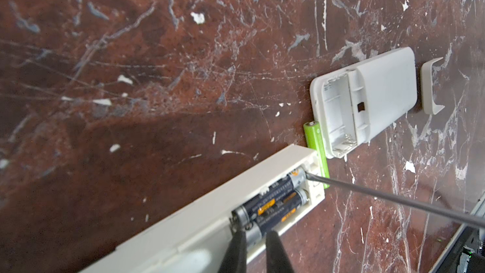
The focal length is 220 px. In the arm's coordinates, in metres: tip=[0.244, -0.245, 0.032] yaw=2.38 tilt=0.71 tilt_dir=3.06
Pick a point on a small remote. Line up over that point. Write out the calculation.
Small remote: at (381, 86)
Going straight down, the gripper lands at: (251, 244)
Gap right in the image ~ 0.121 m
Gap up in the image ~ 0.070 m
Image right, in the arm's axes = (cos(yaw), sin(yaw)) = (cos(2.38), sin(2.38)) = (-0.724, 0.690)
Image up, in the arm's axes = (-sin(yaw), cos(yaw)) = (-0.690, -0.724)
Move = gap right * image right + gap up * image up = 0.121 * (-0.724, 0.690) + 0.070 * (-0.690, -0.724) = (-0.136, 0.033) m
New position = tip + move = (0.244, -0.245) + (-0.136, 0.033) = (0.108, -0.212) m
Distance to move = sqrt((-0.136)**2 + 0.033**2) = 0.140 m
Already lined up (within 0.02 m)? 0.140 >= 0.02, so no
